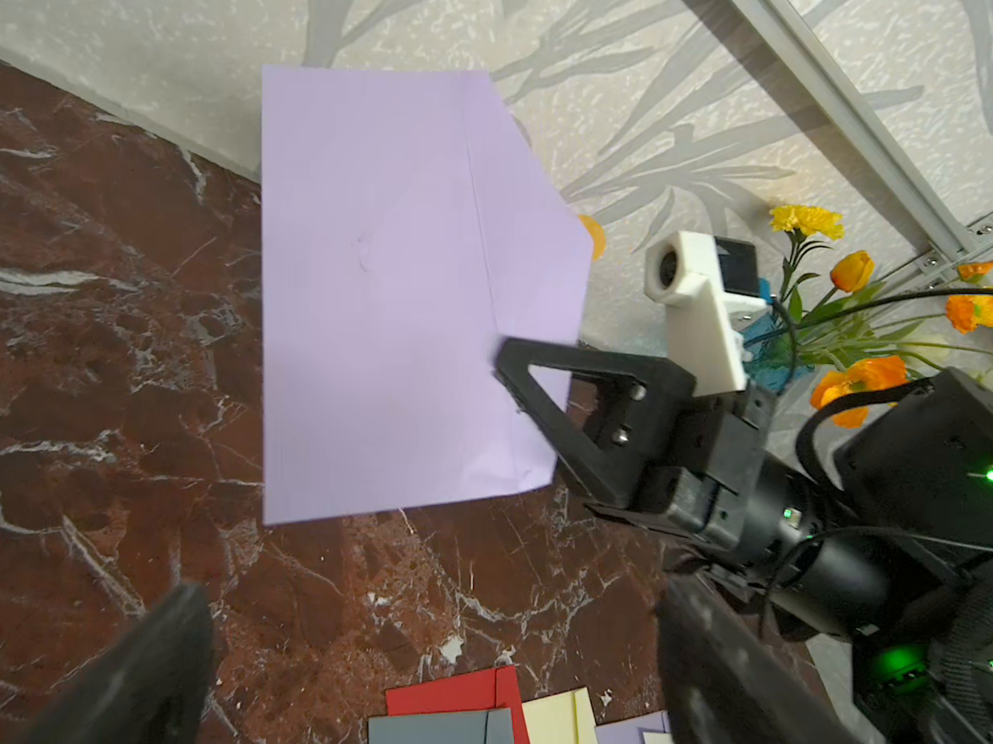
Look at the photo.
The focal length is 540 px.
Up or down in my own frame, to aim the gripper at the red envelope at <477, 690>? down
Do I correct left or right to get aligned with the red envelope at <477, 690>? right
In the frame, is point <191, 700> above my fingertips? no
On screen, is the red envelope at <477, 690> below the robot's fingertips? yes
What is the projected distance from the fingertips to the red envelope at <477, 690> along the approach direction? 6.2 inches
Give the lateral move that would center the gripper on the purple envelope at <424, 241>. left 0.2 inches
